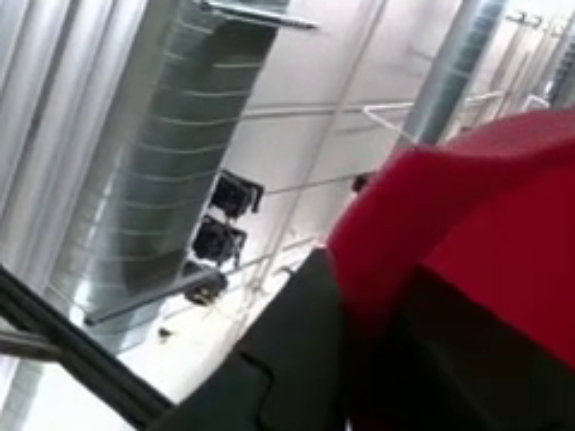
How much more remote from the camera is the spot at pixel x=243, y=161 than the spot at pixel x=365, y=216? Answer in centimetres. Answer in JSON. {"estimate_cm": 397}
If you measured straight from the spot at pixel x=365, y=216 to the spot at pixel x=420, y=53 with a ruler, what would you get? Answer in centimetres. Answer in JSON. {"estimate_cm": 495}
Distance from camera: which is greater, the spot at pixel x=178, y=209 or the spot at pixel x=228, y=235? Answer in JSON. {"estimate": "spot at pixel x=228, y=235"}
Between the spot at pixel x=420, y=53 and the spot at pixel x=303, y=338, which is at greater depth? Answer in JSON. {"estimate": "spot at pixel x=420, y=53"}
